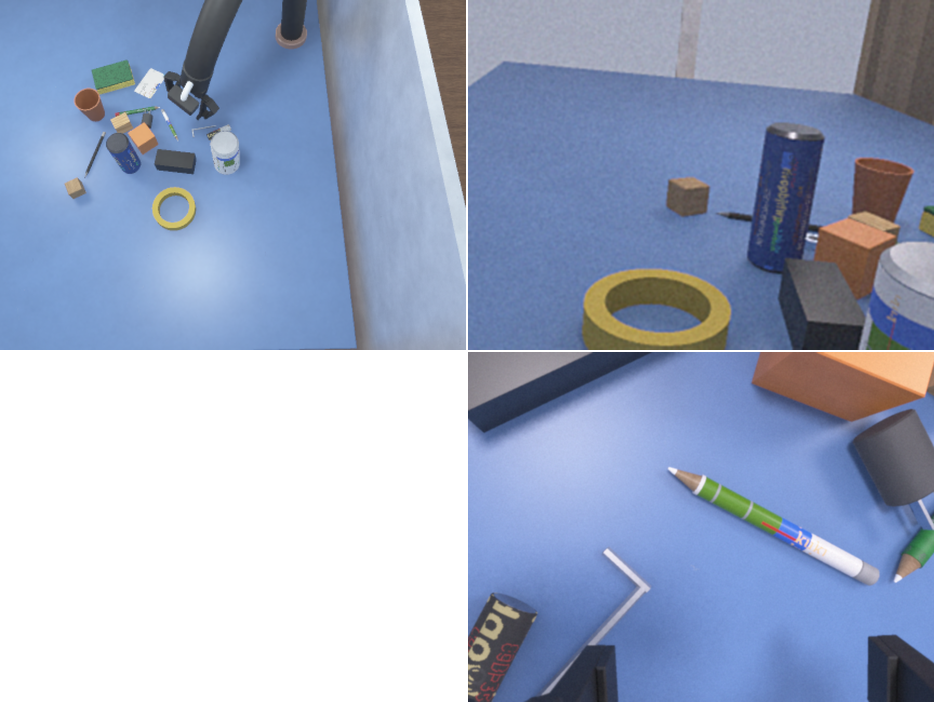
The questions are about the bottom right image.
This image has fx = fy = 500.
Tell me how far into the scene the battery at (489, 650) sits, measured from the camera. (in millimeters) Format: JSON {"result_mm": 175}
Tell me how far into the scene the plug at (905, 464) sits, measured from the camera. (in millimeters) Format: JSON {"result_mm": 206}
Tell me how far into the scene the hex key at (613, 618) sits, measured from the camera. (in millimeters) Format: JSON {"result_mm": 199}
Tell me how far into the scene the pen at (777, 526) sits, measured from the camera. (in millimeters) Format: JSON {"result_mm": 210}
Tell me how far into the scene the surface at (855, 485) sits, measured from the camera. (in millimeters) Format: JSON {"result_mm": 228}
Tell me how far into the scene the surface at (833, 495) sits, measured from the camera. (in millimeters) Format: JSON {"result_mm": 226}
